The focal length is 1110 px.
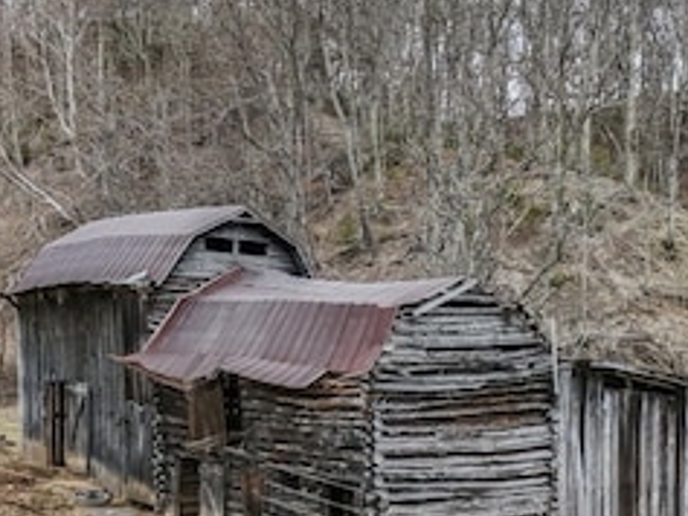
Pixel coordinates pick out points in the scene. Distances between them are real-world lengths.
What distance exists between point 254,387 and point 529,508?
4.93 meters

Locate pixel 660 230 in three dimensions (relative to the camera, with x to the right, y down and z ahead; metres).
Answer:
(11.07, -0.93, 39.64)

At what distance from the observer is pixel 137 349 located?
22.0 meters

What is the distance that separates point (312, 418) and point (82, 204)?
25849 mm

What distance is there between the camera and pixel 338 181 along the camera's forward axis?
1927 inches

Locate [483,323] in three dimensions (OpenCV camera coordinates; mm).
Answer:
(2116, 1010, 17024)

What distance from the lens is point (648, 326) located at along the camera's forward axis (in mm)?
36142

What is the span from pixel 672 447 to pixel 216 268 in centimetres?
977

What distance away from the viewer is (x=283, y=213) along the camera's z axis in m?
40.9

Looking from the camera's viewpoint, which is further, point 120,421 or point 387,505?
point 120,421

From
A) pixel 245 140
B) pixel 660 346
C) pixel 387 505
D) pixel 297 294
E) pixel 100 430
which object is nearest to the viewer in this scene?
pixel 387 505

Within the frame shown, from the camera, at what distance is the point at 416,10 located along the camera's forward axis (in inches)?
1480

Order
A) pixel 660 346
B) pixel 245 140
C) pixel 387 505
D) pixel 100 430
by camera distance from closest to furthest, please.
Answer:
pixel 387 505 → pixel 100 430 → pixel 660 346 → pixel 245 140

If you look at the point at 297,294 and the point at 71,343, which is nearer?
the point at 297,294

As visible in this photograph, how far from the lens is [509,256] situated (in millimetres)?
39193

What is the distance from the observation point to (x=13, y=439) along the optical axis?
2851cm

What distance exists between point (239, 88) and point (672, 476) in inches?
1251

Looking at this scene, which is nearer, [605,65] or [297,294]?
[297,294]

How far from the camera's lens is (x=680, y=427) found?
700 inches

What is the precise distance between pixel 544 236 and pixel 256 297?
20526 millimetres

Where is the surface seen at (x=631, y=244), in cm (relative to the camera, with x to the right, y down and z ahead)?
(989, -41, 3893)

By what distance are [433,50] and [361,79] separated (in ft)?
20.1

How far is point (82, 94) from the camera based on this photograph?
51097 millimetres
